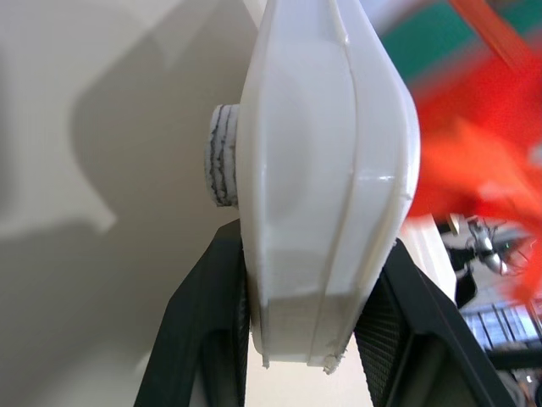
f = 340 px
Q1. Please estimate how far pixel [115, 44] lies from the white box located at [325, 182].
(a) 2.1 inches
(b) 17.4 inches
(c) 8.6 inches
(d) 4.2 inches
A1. d

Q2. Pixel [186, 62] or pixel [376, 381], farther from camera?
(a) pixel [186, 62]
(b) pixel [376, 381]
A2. a

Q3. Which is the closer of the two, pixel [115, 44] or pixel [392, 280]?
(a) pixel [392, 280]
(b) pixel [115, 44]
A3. a

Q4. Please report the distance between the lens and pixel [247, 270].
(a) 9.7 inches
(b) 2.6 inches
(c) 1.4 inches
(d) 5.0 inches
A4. b

